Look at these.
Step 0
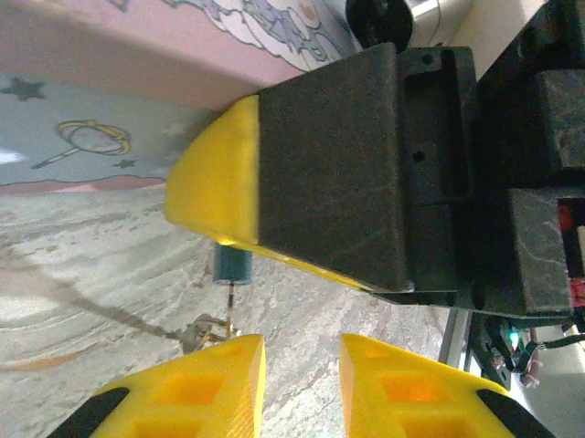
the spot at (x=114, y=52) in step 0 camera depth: 2.4 inches
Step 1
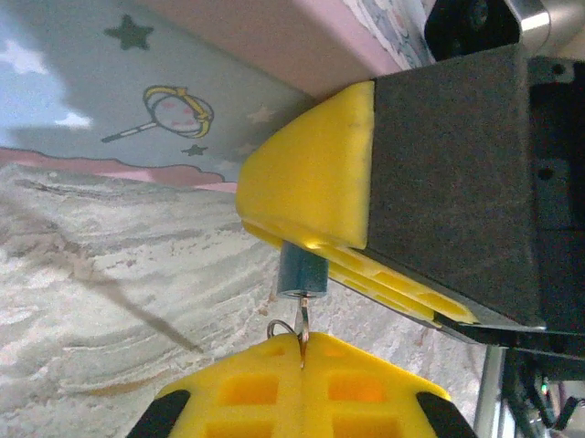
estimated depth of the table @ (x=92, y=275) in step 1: 3.9 inches
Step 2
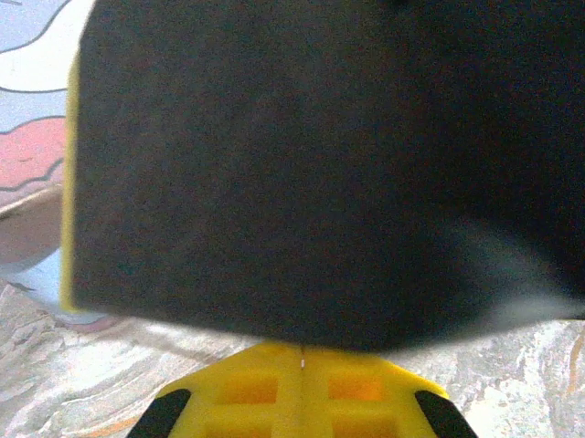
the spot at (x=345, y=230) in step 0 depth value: 2.9 inches
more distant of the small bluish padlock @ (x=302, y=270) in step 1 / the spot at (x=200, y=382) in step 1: The small bluish padlock @ (x=302, y=270) in step 1
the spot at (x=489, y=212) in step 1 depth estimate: 2.5 inches
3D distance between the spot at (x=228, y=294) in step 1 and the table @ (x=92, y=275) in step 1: 1.8 inches
